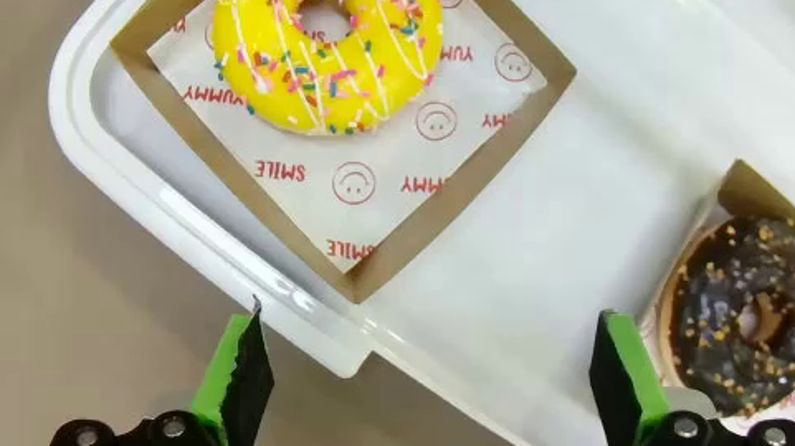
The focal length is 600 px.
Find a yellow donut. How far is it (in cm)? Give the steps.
Position in the image: (311, 86)
Edge pixels: (216, 15), (441, 38)
Span in pixels = √((441 - 216)² + (38 - 15)²) = 226 px
Real span ≈ 8.9 cm
Distance from the camera = focal length · real span / span in pixels = 600 · 8.9 / 226 = 23.6 cm
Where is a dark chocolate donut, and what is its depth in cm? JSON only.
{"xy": [756, 268], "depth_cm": 22.6}
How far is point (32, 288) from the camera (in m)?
0.226
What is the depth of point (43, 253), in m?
0.229
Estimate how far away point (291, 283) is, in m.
0.215
